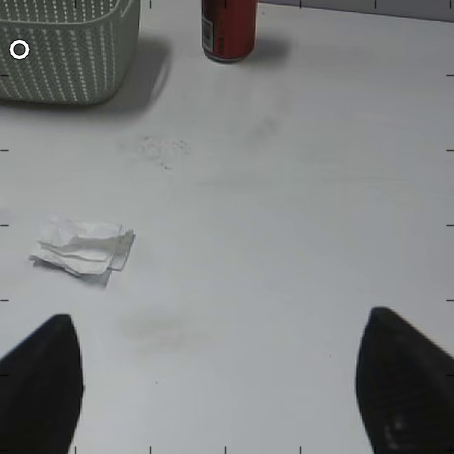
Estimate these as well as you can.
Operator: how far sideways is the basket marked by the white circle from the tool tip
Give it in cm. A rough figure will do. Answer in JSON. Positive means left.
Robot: {"left_cm": 13}
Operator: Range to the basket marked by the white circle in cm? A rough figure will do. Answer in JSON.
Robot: {"result_cm": 37}
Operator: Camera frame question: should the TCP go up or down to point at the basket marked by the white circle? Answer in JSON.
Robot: {"result": "up"}
